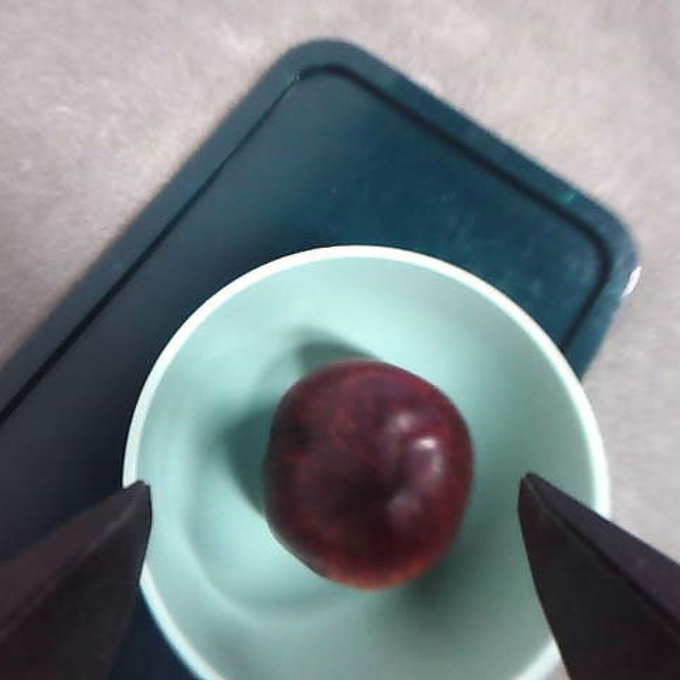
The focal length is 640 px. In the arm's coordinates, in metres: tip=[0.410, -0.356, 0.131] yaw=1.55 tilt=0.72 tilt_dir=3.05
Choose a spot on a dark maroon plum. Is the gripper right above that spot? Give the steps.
Dark maroon plum: pixel (369, 472)
Spot straight below the gripper: (333, 516)
Offset right in the image: about 0.009 m
Offset up in the image: about 0.011 m
Image right, in the arm's axes = (cos(yaw), sin(yaw)) = (cos(1.55), sin(1.55)) = (0.021, 1.000)
Image up, in the arm's axes = (-sin(yaw), cos(yaw)) = (-1.000, 0.021)
Move = offset right * image right + offset up * image up = 0.009 * (0.021, 1.000) + 0.011 * (-1.000, 0.021) = (-0.011, 0.009) m
Goal = tip + move = (0.410, -0.356) + (-0.011, 0.009) = (0.399, -0.347) m
Length of the move = sqrt((-0.011)^2 + 0.009^2) = 0.014 m
Lined up (within 0.02 m)? 0.014 < 0.02, so yes
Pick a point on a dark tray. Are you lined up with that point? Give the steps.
Dark tray: pixel (411, 170)
Spot straight below the gripper: (333, 516)
Offset right in the image: about 0.034 m
Offset up in the image: about 0.139 m
Image right, in the arm's axes = (cos(yaw), sin(yaw)) = (cos(1.55), sin(1.55)) = (0.021, 1.000)
Image up, in the arm's axes = (-sin(yaw), cos(yaw)) = (-1.000, 0.021)
Move = offset right * image right + offset up * image up = 0.034 * (0.021, 1.000) + 0.139 * (-1.000, 0.021) = (-0.138, 0.037) m
Goal = tip + move = (0.410, -0.356) + (-0.138, 0.037) = (0.272, -0.319) m
Length of the move = sqrt((-0.138)^2 + 0.037^2) = 0.143 m
Lined up (within 0.02 m)? 0.143 >= 0.02, so no
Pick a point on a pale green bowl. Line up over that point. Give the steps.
Pale green bowl: pixel (228, 354)
Spot straight below the gripper: (333, 516)
Offset right in the image: about -0.030 m
Offset up in the image: about 0.048 m
Image right, in the arm's axes = (cos(yaw), sin(yaw)) = (cos(1.55), sin(1.55)) = (0.021, 1.000)
Image up, in the arm's axes = (-sin(yaw), cos(yaw)) = (-1.000, 0.021)
Move = offset right * image right + offset up * image up = -0.030 * (0.021, 1.000) + 0.048 * (-1.000, 0.021) = (-0.049, -0.029) m
Goal = tip + move = (0.410, -0.356) + (-0.049, -0.029) = (0.361, -0.385) m
Length of the move = sqrt((-0.049)^2 + (-0.029)^2) = 0.057 m
Lined up before the move (within 0.02 m)? 0.057 >= 0.02, so no
